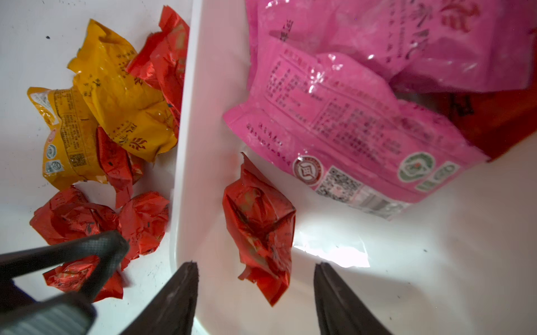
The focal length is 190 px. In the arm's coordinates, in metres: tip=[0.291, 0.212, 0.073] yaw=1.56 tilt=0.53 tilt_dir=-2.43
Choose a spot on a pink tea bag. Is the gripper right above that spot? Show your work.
Pink tea bag: at (375, 151)
Spot straight below the gripper: (276, 250)
Error right in the picture ≈ 0.049 m
Error up in the picture ≈ 0.059 m
Picture right, in the arm's axes = (cos(yaw), sin(yaw)) = (cos(1.56), sin(1.56)) = (0.011, 1.000)
Picture up, in the arm's axes = (-sin(yaw), cos(yaw)) = (-1.000, 0.011)
Move = error right · picture right + error up · picture up = 0.049 · (0.011, 1.000) + 0.059 · (-1.000, 0.011) = (-0.058, 0.050) m
Target = tip + move = (0.291, 0.212) + (-0.058, 0.050) = (0.233, 0.262) m
Length of the move = √((-0.058)² + 0.050²) = 0.077 m
Lined up (within 0.02 m)? 0.077 ≥ 0.02, so no
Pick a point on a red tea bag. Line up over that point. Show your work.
Red tea bag: at (260, 212)
Spot straight below the gripper: (276, 250)
Error right in the picture ≈ -0.013 m
Error up in the picture ≈ 0.020 m
Picture right, in the arm's axes = (cos(yaw), sin(yaw)) = (cos(1.56), sin(1.56)) = (0.011, 1.000)
Picture up, in the arm's axes = (-sin(yaw), cos(yaw)) = (-1.000, 0.011)
Move = error right · picture right + error up · picture up = -0.013 · (0.011, 1.000) + 0.020 · (-1.000, 0.011) = (-0.020, -0.013) m
Target = tip + move = (0.291, 0.212) + (-0.020, -0.013) = (0.271, 0.199) m
Length of the move = √((-0.020)² + (-0.013)²) = 0.024 m
Lined up already (within 0.02 m)? 0.024 ≥ 0.02, so no
